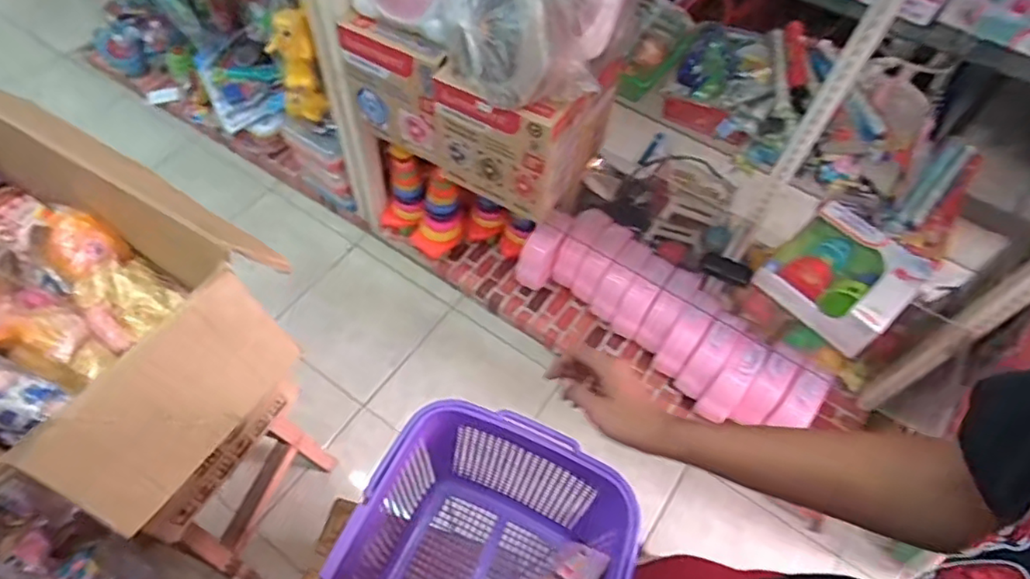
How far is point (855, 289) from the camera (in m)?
1.17
